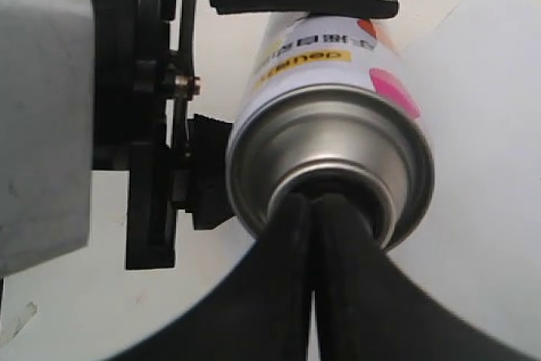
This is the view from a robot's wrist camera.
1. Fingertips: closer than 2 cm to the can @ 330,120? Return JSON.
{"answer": false}
